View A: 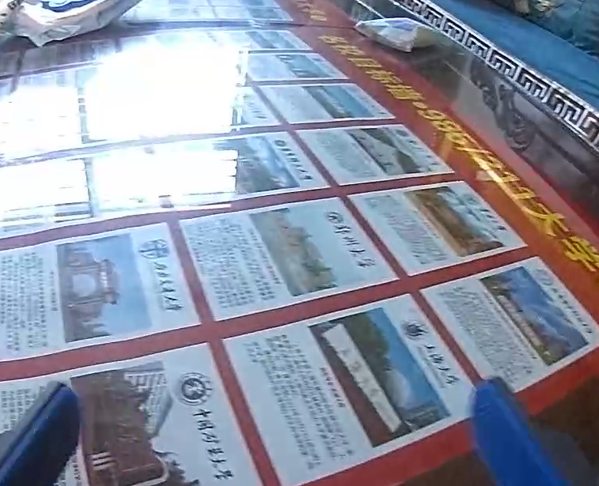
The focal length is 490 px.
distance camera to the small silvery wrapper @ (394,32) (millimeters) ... 552
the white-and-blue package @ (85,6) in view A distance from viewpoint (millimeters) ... 450
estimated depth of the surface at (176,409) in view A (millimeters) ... 177
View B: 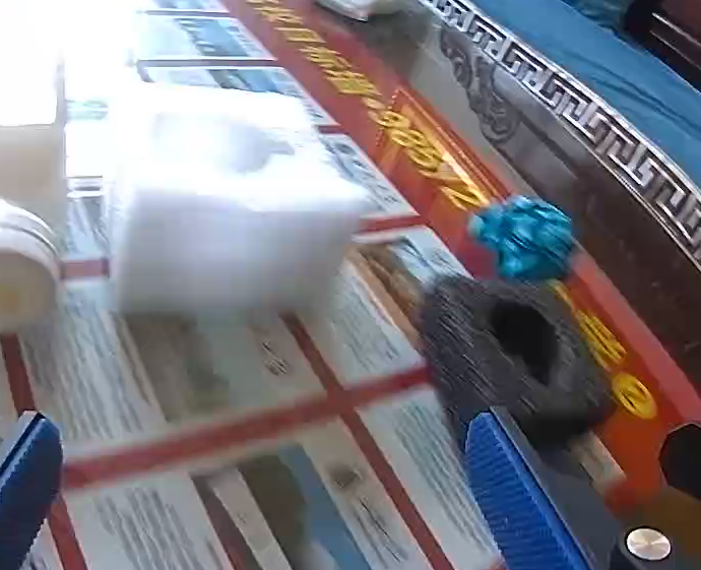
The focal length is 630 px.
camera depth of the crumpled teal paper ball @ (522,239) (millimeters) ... 284
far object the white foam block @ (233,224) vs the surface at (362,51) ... surface at (362,51)
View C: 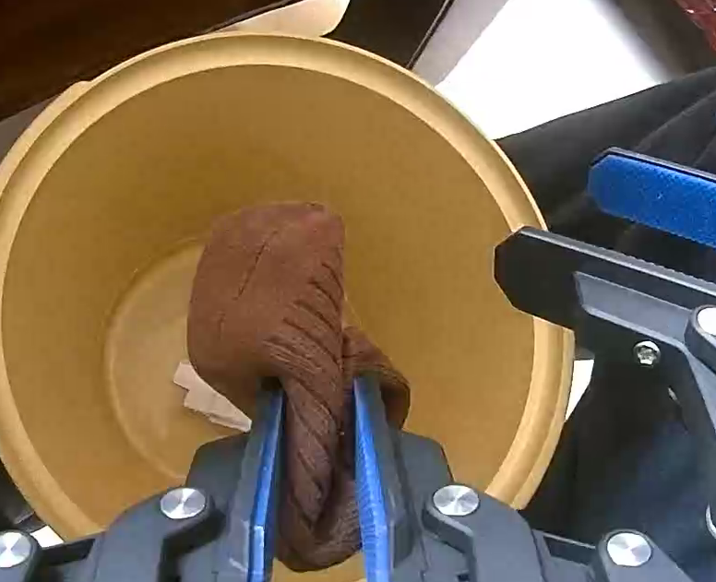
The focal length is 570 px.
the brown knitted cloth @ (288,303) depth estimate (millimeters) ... 112
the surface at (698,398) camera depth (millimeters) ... 74
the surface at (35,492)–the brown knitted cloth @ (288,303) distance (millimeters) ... 152
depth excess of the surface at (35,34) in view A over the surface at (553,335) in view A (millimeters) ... 177
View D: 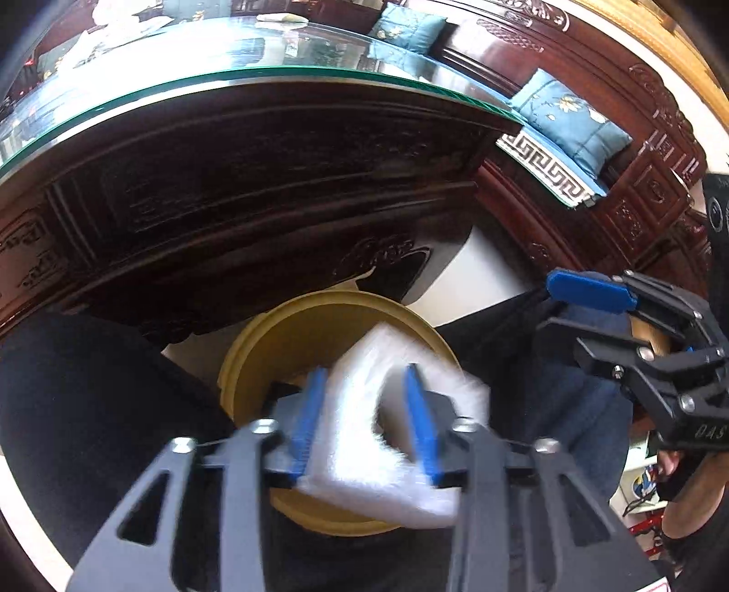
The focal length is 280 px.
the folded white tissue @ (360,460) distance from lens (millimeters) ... 83
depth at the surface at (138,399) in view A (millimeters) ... 177
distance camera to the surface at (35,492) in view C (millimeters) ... 184
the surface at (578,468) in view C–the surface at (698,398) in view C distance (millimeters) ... 194
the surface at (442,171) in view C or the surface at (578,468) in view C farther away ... surface at (442,171) in view C
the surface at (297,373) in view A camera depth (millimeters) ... 199
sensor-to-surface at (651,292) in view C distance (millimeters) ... 92
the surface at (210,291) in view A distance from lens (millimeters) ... 225
